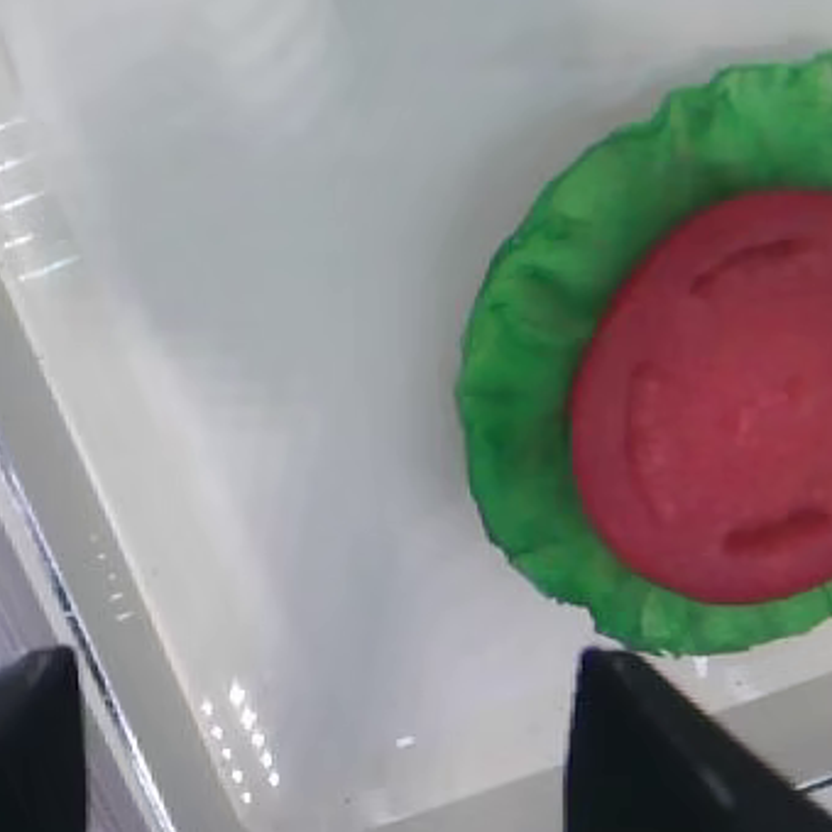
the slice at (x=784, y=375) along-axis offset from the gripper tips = 11.5 cm
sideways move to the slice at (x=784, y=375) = 8.9 cm right
